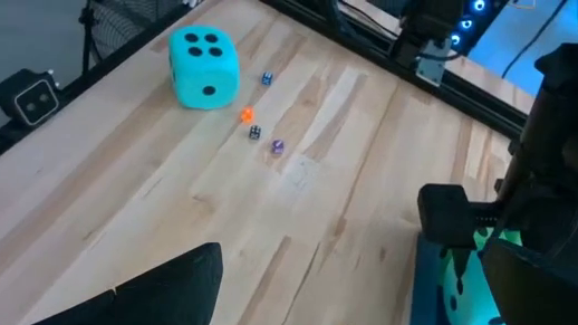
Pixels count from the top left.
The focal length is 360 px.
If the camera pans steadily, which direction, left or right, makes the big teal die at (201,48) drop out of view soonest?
right

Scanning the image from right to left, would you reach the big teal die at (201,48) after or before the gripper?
after

